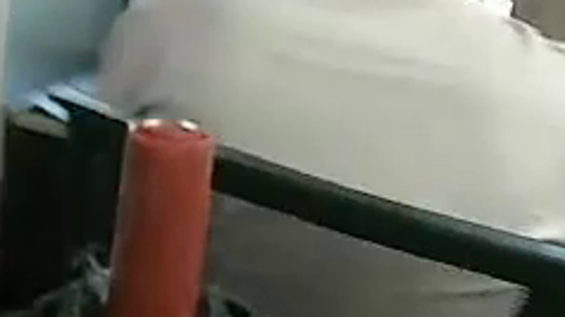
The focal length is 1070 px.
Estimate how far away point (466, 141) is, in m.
0.81
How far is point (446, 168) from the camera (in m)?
0.81
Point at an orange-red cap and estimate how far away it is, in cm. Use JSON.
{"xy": [168, 168], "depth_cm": 13.0}
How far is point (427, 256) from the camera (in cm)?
72.8
